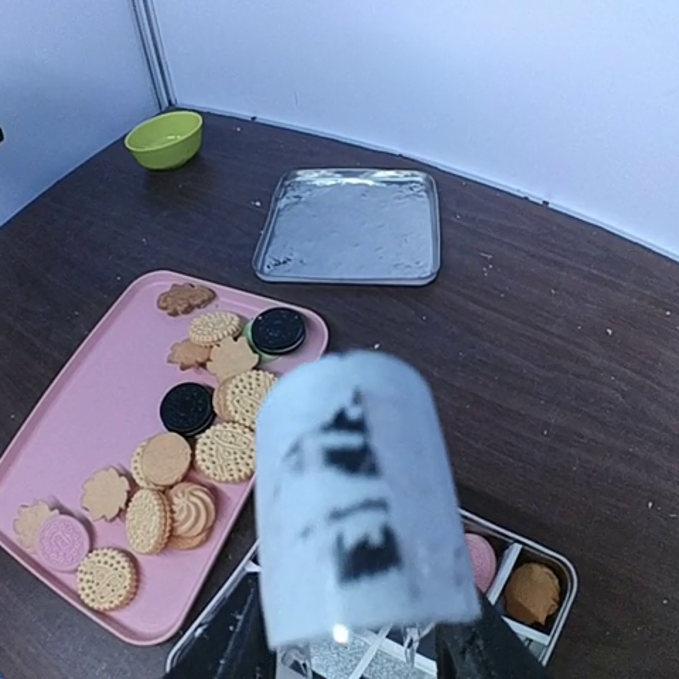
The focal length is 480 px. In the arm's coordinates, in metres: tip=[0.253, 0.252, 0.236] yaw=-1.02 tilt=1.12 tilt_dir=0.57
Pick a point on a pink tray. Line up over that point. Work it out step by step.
Pink tray: pixel (96, 410)
Spot straight below the gripper: (369, 643)
Error right in the image ≈ -0.234 m
Error up in the image ≈ 0.178 m
Image right, in the arm's axes = (cos(yaw), sin(yaw)) = (cos(-1.02), sin(-1.02)) = (0.523, -0.852)
Image up, in the arm's axes = (-sin(yaw), cos(yaw)) = (0.852, 0.523)
Move = error right × image right + error up × image up = -0.234 × (0.523, -0.852) + 0.178 × (0.852, 0.523) = (0.029, 0.292) m
New position = tip + move = (0.253, 0.252) + (0.029, 0.292) = (0.282, 0.544) m
Distance to move = √(0.029² + 0.292²) = 0.293 m
Lined up already (within 0.02 m)? 0.293 ≥ 0.02, so no
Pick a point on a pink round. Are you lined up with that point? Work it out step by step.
Pink round: pixel (62, 543)
Spot straight below the gripper: (369, 643)
Error right in the image ≈ -0.226 m
Error up in the image ≈ 0.053 m
Image right, in the arm's axes = (cos(yaw), sin(yaw)) = (cos(-1.02), sin(-1.02)) = (0.523, -0.852)
Image up, in the arm's axes = (-sin(yaw), cos(yaw)) = (0.852, 0.523)
Move = error right × image right + error up × image up = -0.226 × (0.523, -0.852) + 0.053 × (0.852, 0.523) = (-0.073, 0.220) m
New position = tip + move = (0.253, 0.252) + (-0.073, 0.220) = (0.180, 0.472) m
Distance to move = √((-0.073)² + 0.220²) = 0.232 m
Lined up (within 0.02 m)? 0.232 ≥ 0.02, so no
